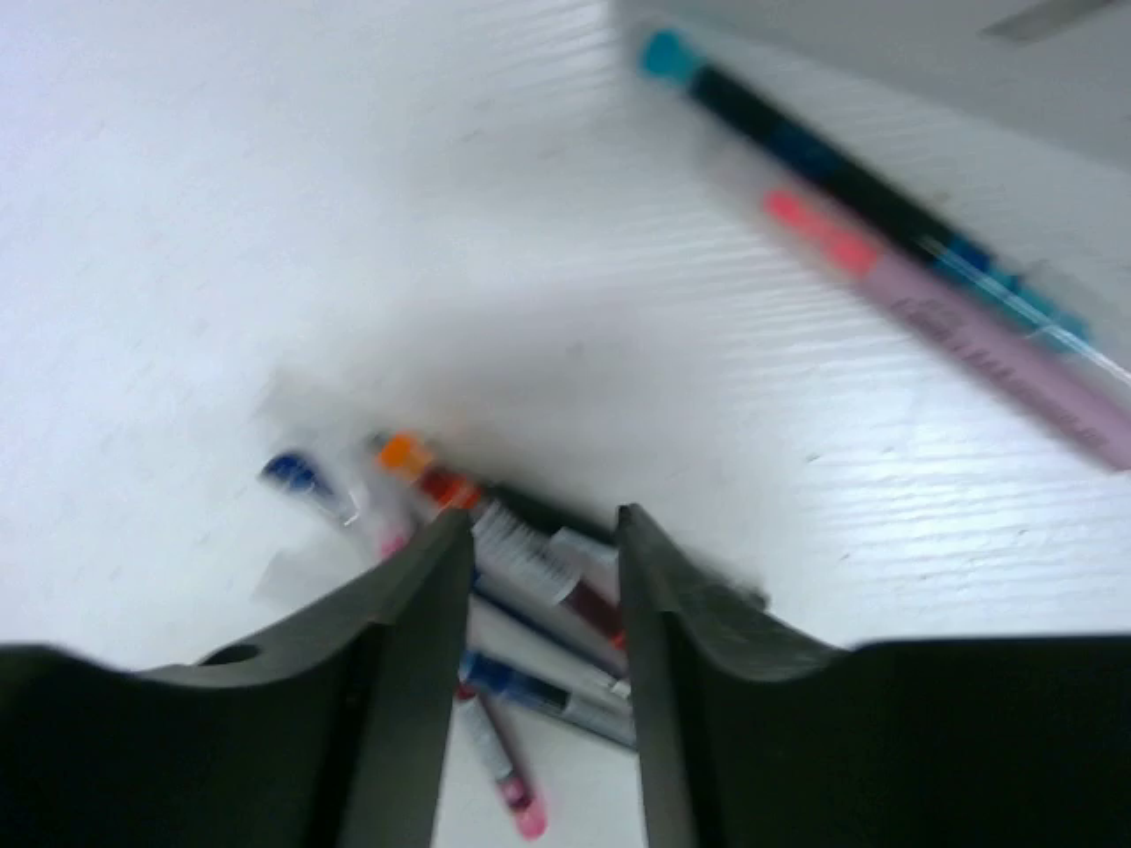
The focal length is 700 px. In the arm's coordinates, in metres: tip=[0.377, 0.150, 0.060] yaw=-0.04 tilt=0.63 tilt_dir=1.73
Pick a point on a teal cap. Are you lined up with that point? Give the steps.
Teal cap: pixel (670, 57)
Going straight down, the gripper lands at: (567, 471)
Offset right in the image ≈ 0.024 m
Offset up in the image ≈ 0.093 m
Image right, in the arm's axes = (cos(yaw), sin(yaw)) = (cos(-0.04), sin(-0.04)) = (0.999, -0.040)
Image up, in the arm's axes = (-sin(yaw), cos(yaw)) = (0.040, 0.999)
Move = offset right × image right + offset up × image up = 0.024 × (0.999, -0.040) + 0.093 × (0.040, 0.999) = (0.028, 0.092) m
Goal = tip + move = (0.377, 0.150) + (0.028, 0.092) = (0.405, 0.242) m
Distance to move = √(0.028² + 0.092²) = 0.096 m
Lined up (within 0.02 m)? 0.096 ≥ 0.02, so no
